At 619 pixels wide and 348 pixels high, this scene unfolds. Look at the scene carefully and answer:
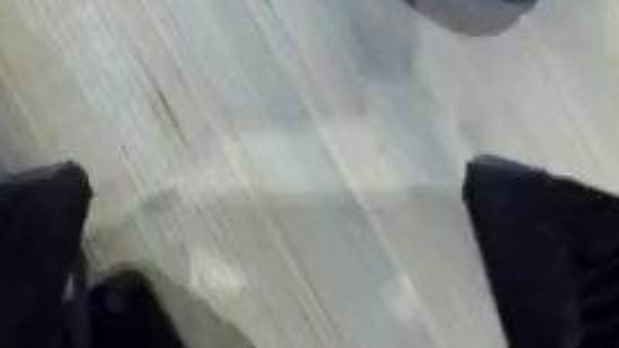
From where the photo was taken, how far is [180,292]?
37.1 cm

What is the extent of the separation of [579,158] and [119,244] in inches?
8.16

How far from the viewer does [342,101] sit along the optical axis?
0.37 m

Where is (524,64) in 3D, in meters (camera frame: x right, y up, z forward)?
(0.095, 0.049, 0.371)

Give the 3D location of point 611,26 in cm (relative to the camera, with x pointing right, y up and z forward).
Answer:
(13.3, 6.6, 37.1)

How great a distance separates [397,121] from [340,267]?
69 mm

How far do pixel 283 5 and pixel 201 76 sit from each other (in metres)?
0.05

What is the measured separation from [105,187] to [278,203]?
0.08 m

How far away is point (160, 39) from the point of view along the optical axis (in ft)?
1.19

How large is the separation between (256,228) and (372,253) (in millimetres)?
53

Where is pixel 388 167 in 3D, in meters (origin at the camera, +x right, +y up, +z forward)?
(0.034, 0.003, 0.371)

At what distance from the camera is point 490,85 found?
371 millimetres

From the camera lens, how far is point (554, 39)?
37.0 cm

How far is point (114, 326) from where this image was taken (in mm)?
358

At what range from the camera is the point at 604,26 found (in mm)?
371

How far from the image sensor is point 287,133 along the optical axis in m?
0.37

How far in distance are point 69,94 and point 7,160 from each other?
40 millimetres

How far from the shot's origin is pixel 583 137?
14.75 inches
